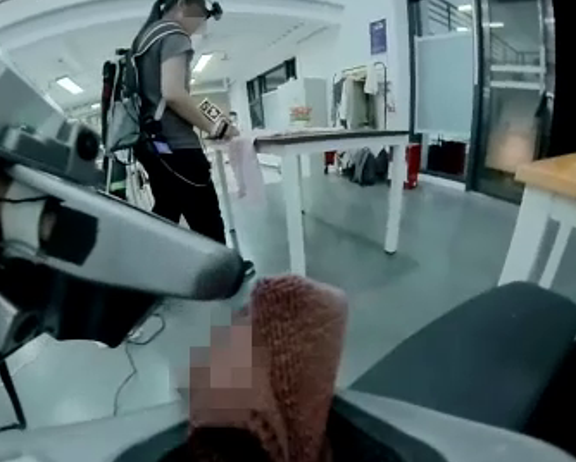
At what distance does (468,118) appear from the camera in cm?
253.1

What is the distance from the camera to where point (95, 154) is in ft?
0.452

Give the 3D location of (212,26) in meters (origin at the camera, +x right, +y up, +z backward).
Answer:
(-1.048, 2.938, -3.210)

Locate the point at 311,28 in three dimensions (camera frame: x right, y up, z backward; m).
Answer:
(0.357, 3.153, -3.573)

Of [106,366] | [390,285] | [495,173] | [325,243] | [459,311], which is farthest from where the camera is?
[495,173]

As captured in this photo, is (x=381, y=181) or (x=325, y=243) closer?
(x=325, y=243)

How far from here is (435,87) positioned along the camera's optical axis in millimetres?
2755

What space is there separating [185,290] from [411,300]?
1266mm

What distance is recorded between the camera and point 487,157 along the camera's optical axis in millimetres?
2497

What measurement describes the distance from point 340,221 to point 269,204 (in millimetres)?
908

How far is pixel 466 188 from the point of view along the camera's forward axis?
2.737m

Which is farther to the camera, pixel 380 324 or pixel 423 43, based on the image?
pixel 423 43

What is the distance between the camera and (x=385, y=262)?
1.496 meters

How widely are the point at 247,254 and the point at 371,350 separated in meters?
1.082

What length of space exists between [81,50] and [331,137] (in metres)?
4.361

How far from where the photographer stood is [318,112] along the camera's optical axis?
12.809 ft

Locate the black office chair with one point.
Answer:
(473, 330)

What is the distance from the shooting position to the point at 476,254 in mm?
1466
